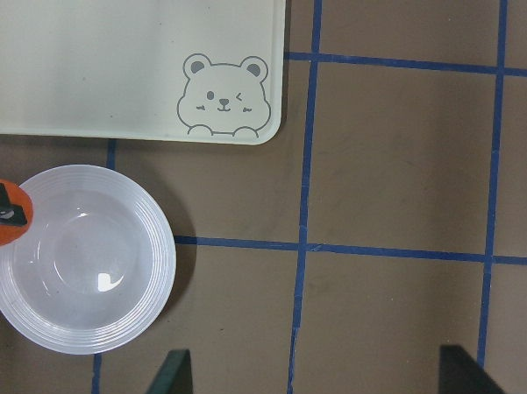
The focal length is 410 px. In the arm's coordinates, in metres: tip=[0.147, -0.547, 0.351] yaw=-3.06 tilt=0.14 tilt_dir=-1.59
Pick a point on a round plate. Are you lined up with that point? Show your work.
Round plate: at (86, 277)
Where the gripper would land: (289, 269)
Error right in the image ~ -0.253 m
Error up in the image ~ -0.005 m
Image right, in the arm's axes = (cos(yaw), sin(yaw)) = (cos(-3.06), sin(-3.06)) = (-0.997, -0.082)
Image up, in the arm's axes = (-sin(yaw), cos(yaw)) = (0.082, -0.997)
Move = error right * image right + error up * image up = -0.253 * (-0.997, -0.082) + (-0.005) * (0.082, -0.997) = (0.252, 0.026) m
Target = tip + move = (0.147, -0.547) + (0.252, 0.026) = (0.399, -0.521) m
Distance to move = sqrt(0.252**2 + 0.026**2) = 0.253 m
Lined up (within 0.02 m)? 0.253 >= 0.02, so no
